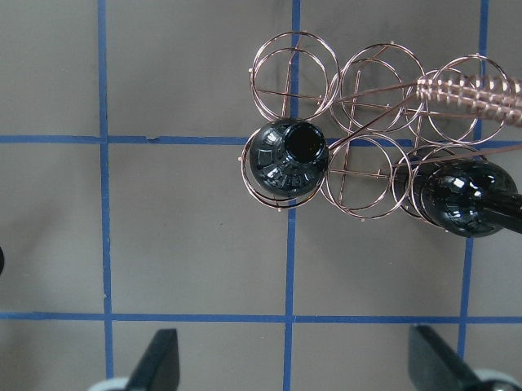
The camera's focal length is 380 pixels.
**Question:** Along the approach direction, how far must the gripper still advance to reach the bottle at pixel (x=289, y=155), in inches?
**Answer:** 3.3 in.

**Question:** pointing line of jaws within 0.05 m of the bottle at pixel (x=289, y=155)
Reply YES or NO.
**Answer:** NO.

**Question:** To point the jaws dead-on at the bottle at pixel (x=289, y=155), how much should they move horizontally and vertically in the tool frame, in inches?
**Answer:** 0.2 in to the right, 3.0 in up.

